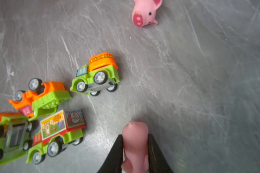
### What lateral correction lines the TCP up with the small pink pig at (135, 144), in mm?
1 mm to the left

